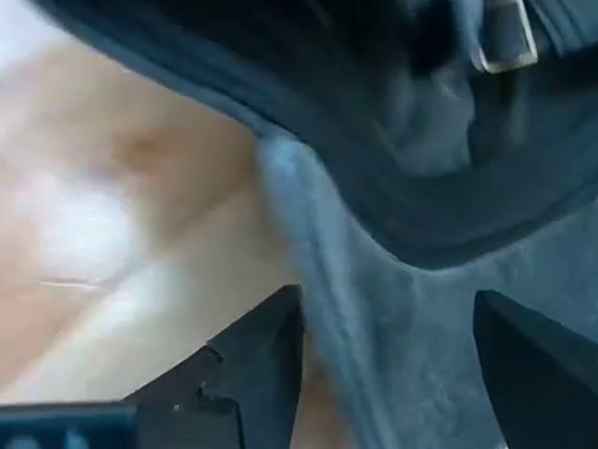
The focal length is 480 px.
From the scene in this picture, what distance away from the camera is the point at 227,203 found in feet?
0.336

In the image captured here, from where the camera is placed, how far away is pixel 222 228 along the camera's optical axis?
102 millimetres

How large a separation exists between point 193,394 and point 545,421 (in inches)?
2.12

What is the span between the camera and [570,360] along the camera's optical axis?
0.067 meters

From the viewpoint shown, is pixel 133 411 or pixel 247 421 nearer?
pixel 133 411

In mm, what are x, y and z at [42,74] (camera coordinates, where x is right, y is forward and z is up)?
(-43, 85, 25)

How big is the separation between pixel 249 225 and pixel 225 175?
0.039ft

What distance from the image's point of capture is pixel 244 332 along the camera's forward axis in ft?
0.266

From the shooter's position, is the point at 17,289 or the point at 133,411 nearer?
the point at 133,411

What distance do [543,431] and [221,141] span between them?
0.080 metres

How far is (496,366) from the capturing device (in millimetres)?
89

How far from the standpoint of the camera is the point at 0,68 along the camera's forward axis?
8.3cm

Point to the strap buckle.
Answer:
[506,34]

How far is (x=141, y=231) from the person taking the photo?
0.311 feet

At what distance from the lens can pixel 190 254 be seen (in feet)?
0.323

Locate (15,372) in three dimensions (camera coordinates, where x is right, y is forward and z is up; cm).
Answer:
(-4.7, 8.6, -2.5)

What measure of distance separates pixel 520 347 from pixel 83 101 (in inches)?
3.44

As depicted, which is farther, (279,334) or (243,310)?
(243,310)
